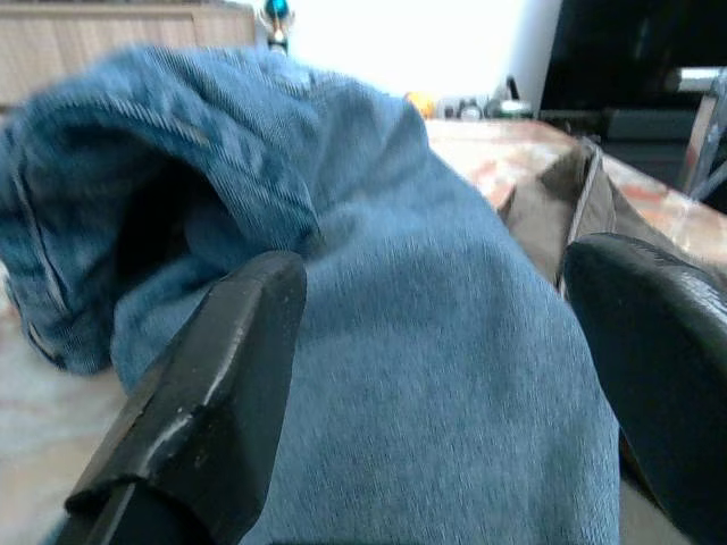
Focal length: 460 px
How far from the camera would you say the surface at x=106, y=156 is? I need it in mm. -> 130 millimeters
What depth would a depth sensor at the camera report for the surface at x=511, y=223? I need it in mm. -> 281 millimeters
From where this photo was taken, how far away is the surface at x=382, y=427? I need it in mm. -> 121 millimeters
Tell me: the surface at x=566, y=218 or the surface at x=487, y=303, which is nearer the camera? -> the surface at x=487, y=303
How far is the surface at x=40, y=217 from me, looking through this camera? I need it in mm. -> 137 millimeters
